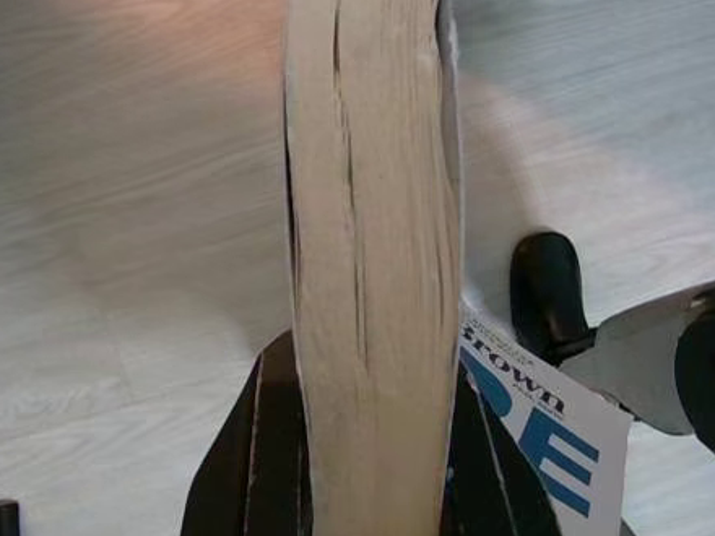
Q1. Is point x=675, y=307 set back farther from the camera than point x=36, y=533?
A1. Nope

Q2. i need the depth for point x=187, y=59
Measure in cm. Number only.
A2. 61.2

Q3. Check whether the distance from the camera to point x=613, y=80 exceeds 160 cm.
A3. Nope

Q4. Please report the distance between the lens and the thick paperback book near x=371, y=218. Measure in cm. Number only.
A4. 6.7

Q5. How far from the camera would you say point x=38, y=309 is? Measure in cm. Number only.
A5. 61.7

